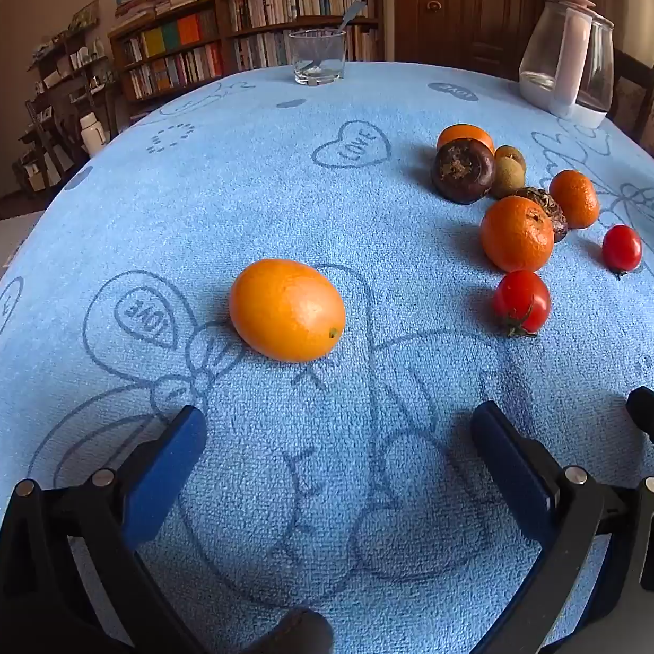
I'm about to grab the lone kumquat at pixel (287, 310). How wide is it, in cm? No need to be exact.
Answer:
4
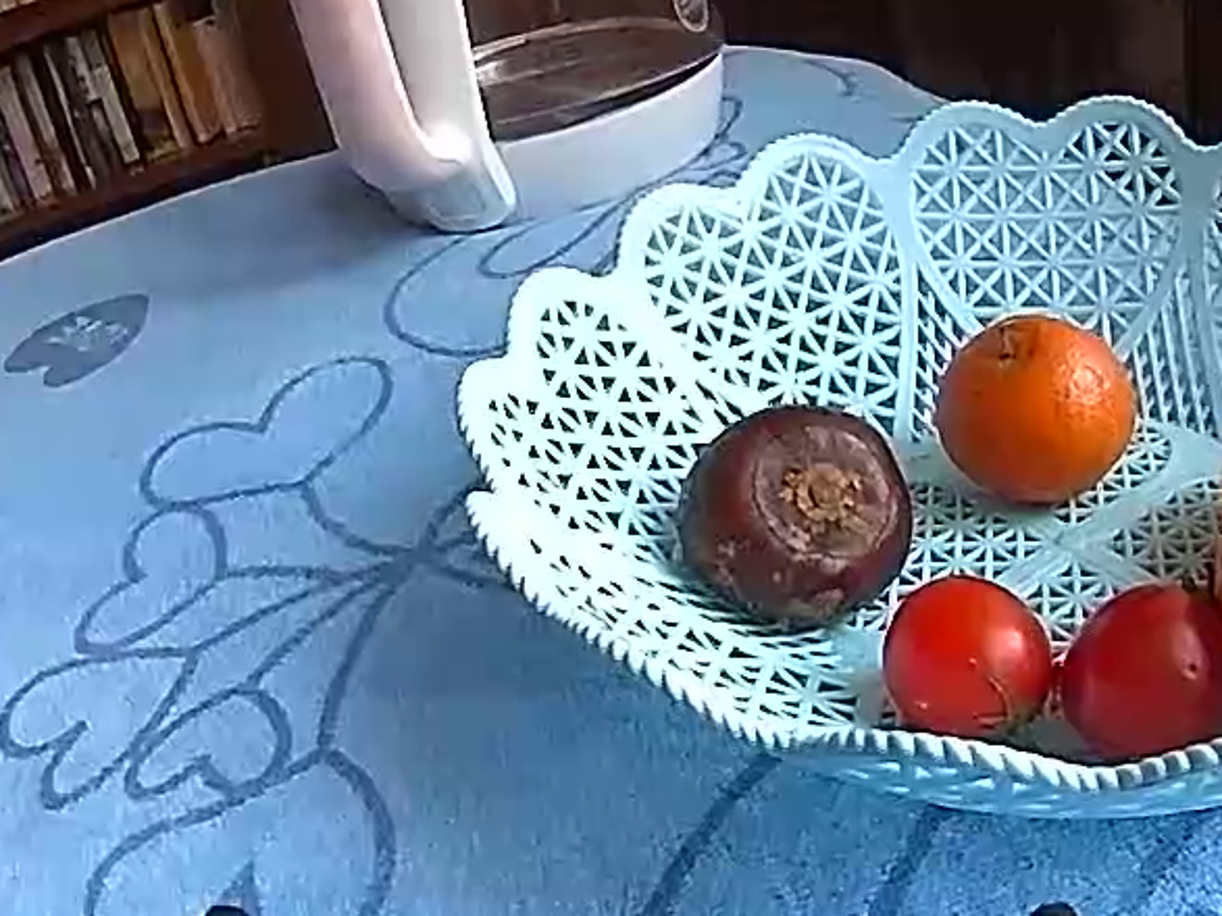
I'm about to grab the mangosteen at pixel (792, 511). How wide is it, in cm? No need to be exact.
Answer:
4
